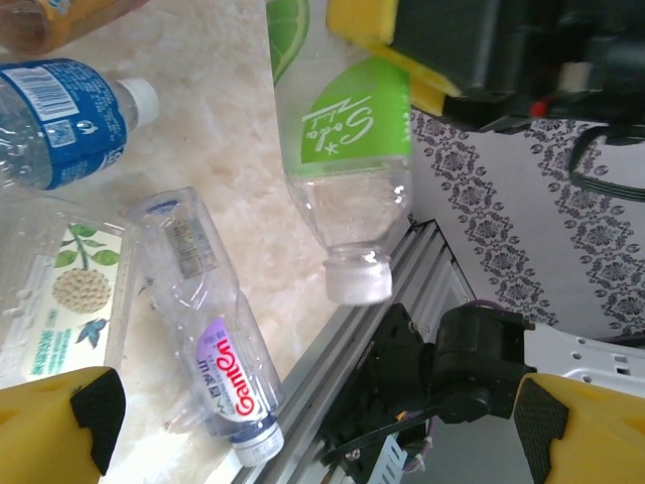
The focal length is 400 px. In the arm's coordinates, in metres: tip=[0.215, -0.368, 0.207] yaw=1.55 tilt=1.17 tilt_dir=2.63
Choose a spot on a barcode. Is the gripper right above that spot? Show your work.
Barcode: pixel (52, 103)
Where the gripper would land: (52, 423)
Error right in the image ~ -0.061 m
Error up in the image ~ 0.139 m
Image right, in the arm's axes = (cos(yaw), sin(yaw)) = (cos(1.55), sin(1.55)) = (0.021, 1.000)
Image up, in the arm's axes = (-sin(yaw), cos(yaw)) = (-1.000, 0.021)
Move = error right * image right + error up * image up = -0.061 * (0.021, 1.000) + 0.139 * (-1.000, 0.021) = (-0.140, -0.058) m
Goal = tip + move = (0.215, -0.368) + (-0.140, -0.058) = (0.075, -0.426) m
Distance to move = sqrt((-0.140)**2 + (-0.058)**2) = 0.152 m
Lined up (within 0.02 m)? 0.152 >= 0.02, so no
